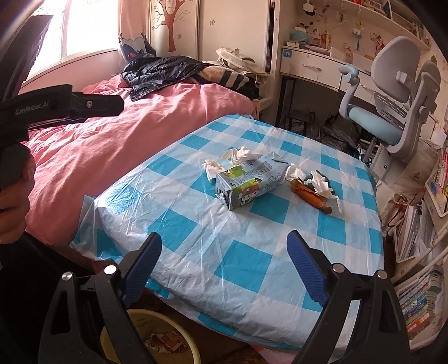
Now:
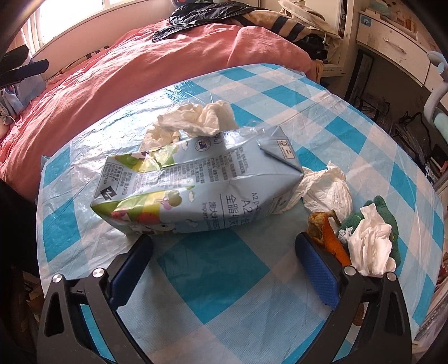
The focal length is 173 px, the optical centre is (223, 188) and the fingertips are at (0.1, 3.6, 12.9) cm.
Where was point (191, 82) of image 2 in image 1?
[195, 135]
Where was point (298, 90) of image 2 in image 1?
[257, 130]
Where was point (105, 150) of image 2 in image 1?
[173, 179]
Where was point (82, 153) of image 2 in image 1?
[148, 184]
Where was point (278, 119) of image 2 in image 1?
[257, 150]
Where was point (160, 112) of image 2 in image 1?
[193, 155]
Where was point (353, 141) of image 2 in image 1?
[296, 151]
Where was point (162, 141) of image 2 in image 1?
[217, 168]
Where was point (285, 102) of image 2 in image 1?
[255, 140]
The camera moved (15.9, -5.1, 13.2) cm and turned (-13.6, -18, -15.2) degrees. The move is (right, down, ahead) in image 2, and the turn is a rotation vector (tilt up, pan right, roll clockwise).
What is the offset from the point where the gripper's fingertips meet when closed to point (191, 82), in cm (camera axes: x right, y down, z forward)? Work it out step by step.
In image 1: (195, 135)
Lens distortion: large, but it mostly cancels out here
Corrected for the turn = (195, 135) rotated by (13.6, 18, 15.2) degrees = (272, 86)
Shift in x = 272 − 191 = 81 px
Pixels from centre = 272 − 223 = 49 px
Depth = (focal length × move right − pixels from centre × move ahead) ÷ shift = (173 × 15.9 − 49 × 13.2) ÷ 81 = (2750.7 − 646.8) ÷ 81 = 2103.9 ÷ 81 = 26.0 cm
Right of the camera ≈ -5.8 cm
Down from the camera ≈ -18.8 cm
From the fingertips = (right, down, depth) − fingertips = (-5.8, -18.8, 26.0) − (0.1, 3.6, 12.9) = (-5.9, -22.4, 13.1) cm
If I closed now, would that point be between the fingertips? no
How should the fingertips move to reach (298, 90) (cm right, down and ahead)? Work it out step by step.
In image 1: (257, 130)
Lens distortion: too large to triangulate
Depth by eye ≈ 23.5 cm
Right of the camera ≈ 12.4 cm
Down from the camera ≈ -16.4 cm
From the fingertips = (right, down, depth) − fingertips = (12.4, -16.4, 23.5) − (0.1, 3.6, 12.9) = (12.3, -20.0, 10.6) cm
If I closed now, would that point be between the fingertips? no
